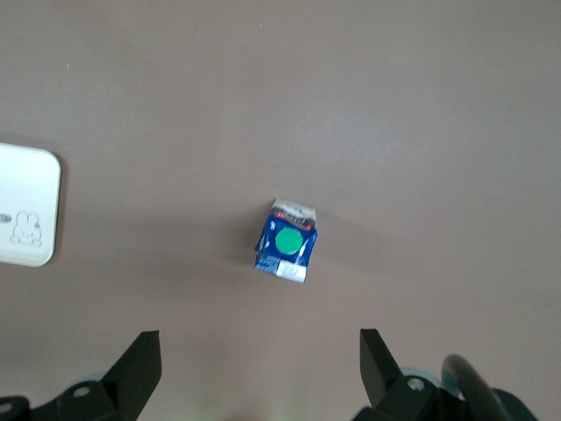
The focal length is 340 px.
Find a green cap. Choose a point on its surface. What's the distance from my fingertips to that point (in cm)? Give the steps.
Where the fingertips would meet: pixel (260, 335), depth ≈ 16.4 cm
Green cap: pixel (289, 240), depth ≈ 46.4 cm
Forward = object depth - fingertip depth = 46.4 - 16.4 = 30.0 cm
Right of the fingertips ≈ 2.0 cm
Down from the fingertips ≈ -2.0 cm
Total distance = √(forward² + right² + down²) = √(30.0² + 2.0² + (-2.0)²) = 30.1 cm
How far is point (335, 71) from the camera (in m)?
0.605
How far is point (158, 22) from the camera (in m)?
0.602
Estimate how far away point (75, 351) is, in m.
0.674
